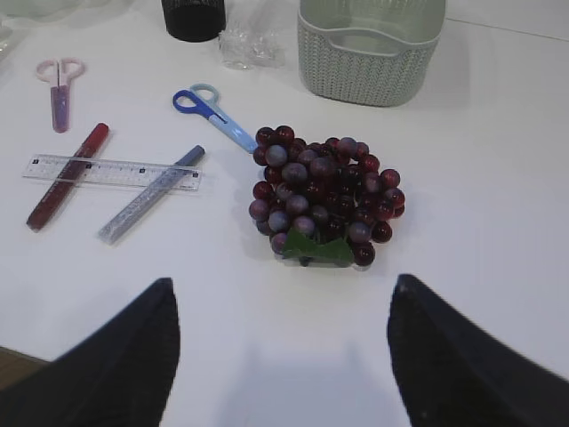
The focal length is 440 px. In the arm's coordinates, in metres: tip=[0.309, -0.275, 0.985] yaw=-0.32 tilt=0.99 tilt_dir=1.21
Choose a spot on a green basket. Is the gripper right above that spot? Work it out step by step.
Green basket: at (369, 44)
Spot straight below the gripper: (255, 402)
Gap right in the picture ≈ 0.109 m
Gap up in the picture ≈ 0.330 m
Picture right, in the arm's axes = (cos(yaw), sin(yaw)) = (cos(-0.32), sin(-0.32)) = (0.949, -0.315)
Picture up, in the arm's axes = (-sin(yaw), cos(yaw)) = (0.315, 0.949)
Move = gap right × picture right + gap up × picture up = 0.109 × (0.949, -0.315) + 0.330 × (0.315, 0.949) = (0.207, 0.279) m
New position = tip + move = (0.309, -0.275) + (0.207, 0.279) = (0.516, 0.004) m
Distance to move = √(0.207² + 0.279²) = 0.347 m
Lined up (within 0.02 m)? 0.347 ≥ 0.02, so no
